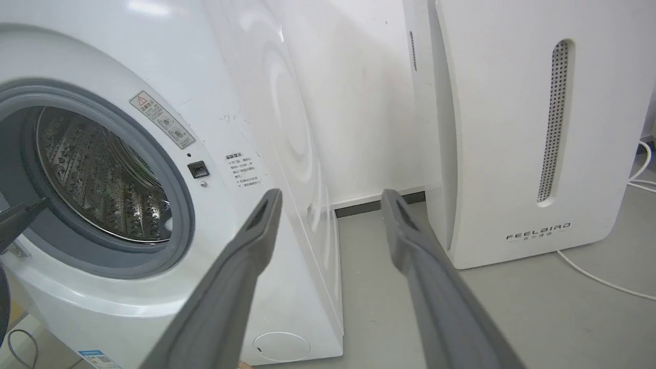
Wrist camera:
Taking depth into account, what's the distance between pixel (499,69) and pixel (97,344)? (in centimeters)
approx. 94.6 centimeters

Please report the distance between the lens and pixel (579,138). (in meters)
approx. 0.438 meters

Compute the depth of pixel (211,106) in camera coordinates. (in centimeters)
approx. 28.1 centimeters

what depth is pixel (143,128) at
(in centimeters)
approx. 31.8 centimeters

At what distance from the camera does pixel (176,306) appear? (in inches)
approx. 18.0 inches

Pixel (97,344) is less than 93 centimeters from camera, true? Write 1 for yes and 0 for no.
1

